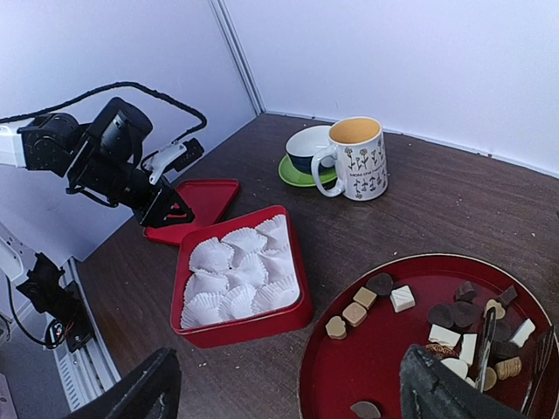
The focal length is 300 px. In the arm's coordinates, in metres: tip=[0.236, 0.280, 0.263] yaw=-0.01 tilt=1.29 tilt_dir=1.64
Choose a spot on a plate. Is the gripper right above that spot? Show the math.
Plate: pixel (355, 368)
Where the gripper would land: below the picture
Offset right in the picture ≈ 0.010 m
Offset up in the picture ≈ 0.074 m
Picture right, in the arm's axes = (cos(yaw), sin(yaw)) = (cos(-0.01), sin(-0.01)) = (1.000, -0.010)
Picture up, in the arm's axes = (-sin(yaw), cos(yaw)) = (0.010, 1.000)
Move = offset right × picture right + offset up × picture up = 0.010 × (1.000, -0.010) + 0.074 × (0.010, 1.000) = (0.011, 0.074) m
Target = tip + move = (0.236, 0.280) + (0.011, 0.074) = (0.247, 0.354) m
Distance to move = √(0.011² + 0.074²) = 0.075 m
Lined up (within 0.02 m)? 0.075 ≥ 0.02, so no
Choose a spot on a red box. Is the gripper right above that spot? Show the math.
Red box: pixel (292, 318)
Where the gripper would land: below the picture
Offset right in the picture ≈ -0.055 m
Offset up in the picture ≈ 0.139 m
Picture right, in the arm's axes = (cos(yaw), sin(yaw)) = (cos(-0.01), sin(-0.01)) = (1.000, -0.010)
Picture up, in the arm's axes = (-sin(yaw), cos(yaw)) = (0.010, 1.000)
Move = offset right × picture right + offset up × picture up = -0.055 × (1.000, -0.010) + 0.139 × (0.010, 1.000) = (-0.054, 0.140) m
Target = tip + move = (0.236, 0.280) + (-0.054, 0.140) = (0.182, 0.420) m
Distance to move = √((-0.054)² + 0.140²) = 0.150 m
Lined up (within 0.02 m)? 0.150 ≥ 0.02, so no
